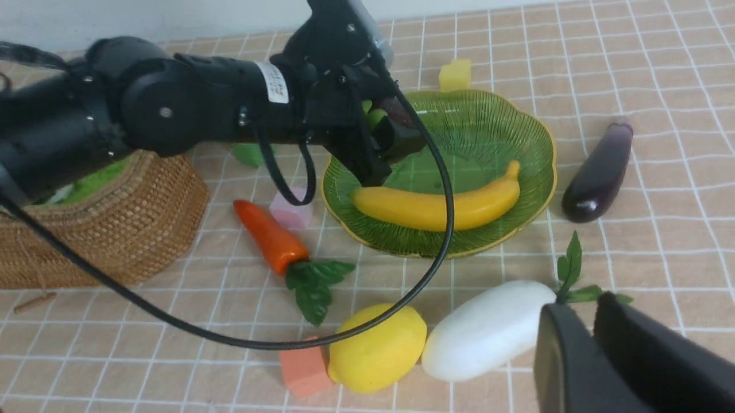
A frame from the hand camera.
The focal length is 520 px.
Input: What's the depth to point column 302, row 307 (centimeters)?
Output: ~49.5 cm
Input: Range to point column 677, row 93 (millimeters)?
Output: ~611 mm
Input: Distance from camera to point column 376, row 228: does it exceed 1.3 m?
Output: no
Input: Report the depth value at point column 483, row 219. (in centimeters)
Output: ~51.9 cm
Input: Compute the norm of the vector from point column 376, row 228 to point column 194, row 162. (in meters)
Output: ~0.282 m
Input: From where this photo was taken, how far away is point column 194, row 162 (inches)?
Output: ~26.8 in
